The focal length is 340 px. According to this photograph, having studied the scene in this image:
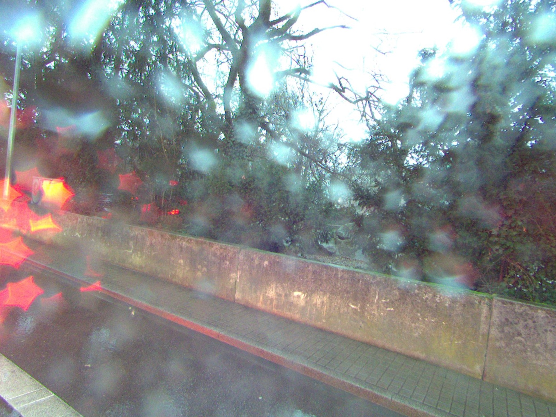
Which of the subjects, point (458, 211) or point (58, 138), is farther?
point (58, 138)

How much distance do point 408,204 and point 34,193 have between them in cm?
1116

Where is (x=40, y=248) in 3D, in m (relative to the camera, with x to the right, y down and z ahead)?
(-5.63, 0.93, 8.36)

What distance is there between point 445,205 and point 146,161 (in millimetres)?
6775

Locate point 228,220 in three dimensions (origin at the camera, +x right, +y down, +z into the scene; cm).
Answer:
(-93, 22, 660)

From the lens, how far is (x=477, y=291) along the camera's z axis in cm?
496

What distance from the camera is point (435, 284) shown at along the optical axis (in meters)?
5.33

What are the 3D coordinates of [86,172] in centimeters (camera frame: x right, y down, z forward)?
(-511, -92, 943)

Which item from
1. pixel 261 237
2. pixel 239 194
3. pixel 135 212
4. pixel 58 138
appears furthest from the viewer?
pixel 58 138

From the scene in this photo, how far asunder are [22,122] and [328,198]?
1276 cm

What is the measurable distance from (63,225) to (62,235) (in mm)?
240

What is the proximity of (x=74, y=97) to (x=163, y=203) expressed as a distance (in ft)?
11.2

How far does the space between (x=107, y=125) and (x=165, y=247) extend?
161 inches

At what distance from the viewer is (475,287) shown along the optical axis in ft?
16.7

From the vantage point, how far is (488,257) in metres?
5.07

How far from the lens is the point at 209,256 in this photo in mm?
5426

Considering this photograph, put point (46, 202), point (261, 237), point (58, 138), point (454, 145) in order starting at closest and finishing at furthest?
point (454, 145) → point (261, 237) → point (58, 138) → point (46, 202)

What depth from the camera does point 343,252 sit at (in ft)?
61.6

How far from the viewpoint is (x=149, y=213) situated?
8.40 m

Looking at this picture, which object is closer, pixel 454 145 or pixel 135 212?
pixel 454 145

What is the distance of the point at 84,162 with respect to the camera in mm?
9404

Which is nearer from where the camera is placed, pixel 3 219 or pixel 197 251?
pixel 197 251

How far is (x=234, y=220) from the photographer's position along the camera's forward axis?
21.2 ft
